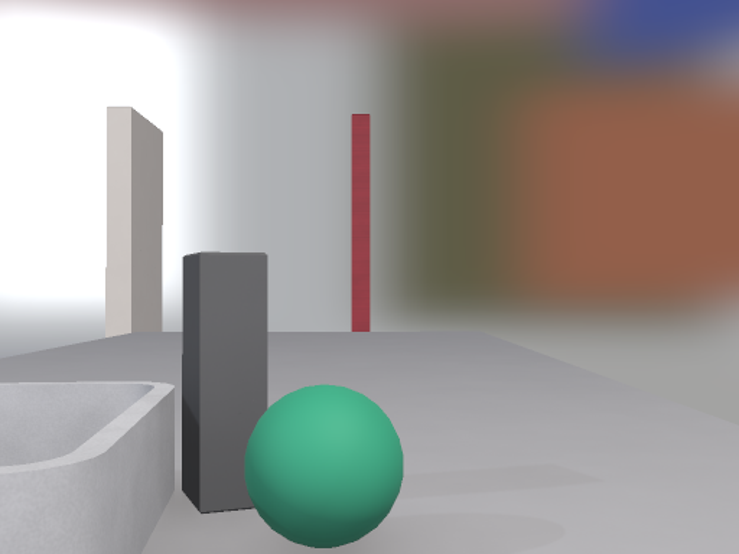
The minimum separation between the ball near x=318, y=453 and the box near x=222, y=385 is 2.3 cm.
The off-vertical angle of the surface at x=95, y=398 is 0 degrees.
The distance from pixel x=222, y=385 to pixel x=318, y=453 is 6.7 cm.
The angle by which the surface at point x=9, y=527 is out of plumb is 0 degrees.
